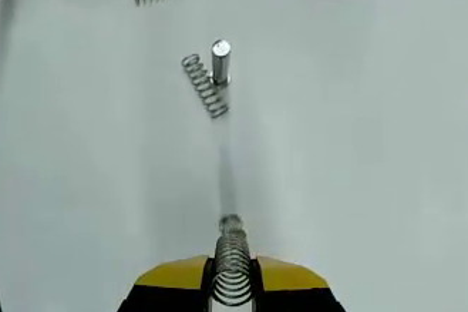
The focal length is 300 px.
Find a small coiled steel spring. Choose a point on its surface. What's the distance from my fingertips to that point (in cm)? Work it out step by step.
Where the fingertips would meet: at (235, 266), depth ≈ 12.5 cm
Small coiled steel spring: at (201, 80), depth ≈ 23.9 cm
Ahead = object depth − fingertip depth = 23.9 − 12.5 = 11.4 cm
Right of the fingertips ≈ -2.4 cm
Down from the fingertips ≈ -10.0 cm
Total distance = √(ahead² + right² + down²) = √(11.4² + (-2.4)² + (-10.0)²) = 15.4 cm
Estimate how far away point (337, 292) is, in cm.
20.9
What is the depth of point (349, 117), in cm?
23.9
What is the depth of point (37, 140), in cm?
22.3
